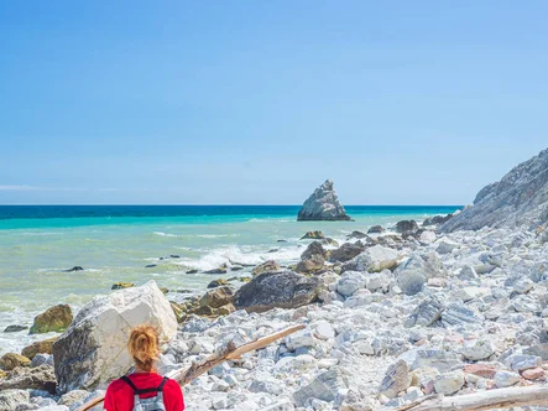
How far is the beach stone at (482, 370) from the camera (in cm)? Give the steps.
Endpoints: (463, 368), (496, 372)
Physical size ≈ 33.9 cm
Size in pixels = √((496 − 463)² + (372 − 368)²) = 33 px
Focal length ≈ 580 px
Depth = focal length × physical size ÷ size in pixels = 580 × 33.9 ÷ 33 = 595.8 cm
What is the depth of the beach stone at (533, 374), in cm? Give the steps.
Endpoints: (521, 374), (546, 370)
Physical size ≈ 23.4 cm
Size in pixels = √((546 − 521)² + (374 − 370)²) = 25 px
Depth = focal length × physical size ÷ size in pixels = 580 × 23.4 ÷ 25 = 542.9 cm
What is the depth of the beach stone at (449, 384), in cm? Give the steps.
Endpoints: (432, 382), (465, 382)
Physical size ≈ 31.9 cm
Size in pixels = 465 − 432 = 33 px
Depth = focal length × physical size ÷ size in pixels = 580 × 31.9 ÷ 33 = 560.7 cm
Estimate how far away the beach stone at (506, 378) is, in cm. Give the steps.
Endpoints: (493, 379), (520, 378)
Physical size ≈ 25.8 cm
Size in pixels = √((520 − 493)² + (379 − 378)²) = 27 px
Depth = focal length × physical size ÷ size in pixels = 580 × 25.8 ÷ 27 = 554.2 cm
